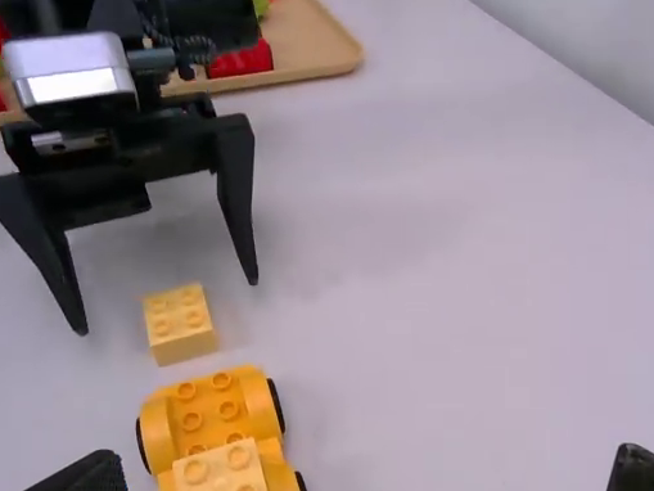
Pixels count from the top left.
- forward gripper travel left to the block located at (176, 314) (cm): 16
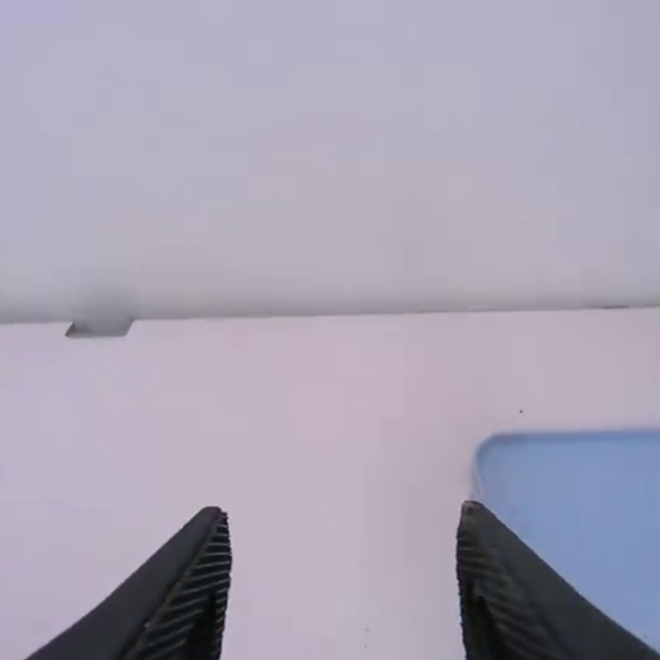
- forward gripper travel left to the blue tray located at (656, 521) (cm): 20
